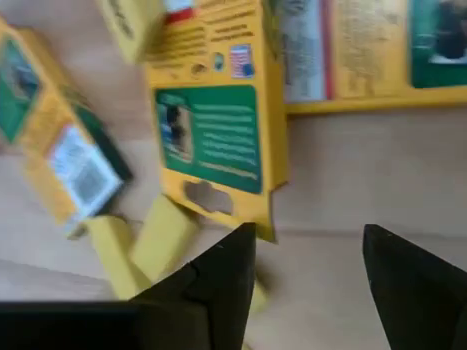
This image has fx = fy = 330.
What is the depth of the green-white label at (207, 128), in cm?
11.7
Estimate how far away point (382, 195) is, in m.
0.11
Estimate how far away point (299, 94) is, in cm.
10.4
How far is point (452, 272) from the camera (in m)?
0.07
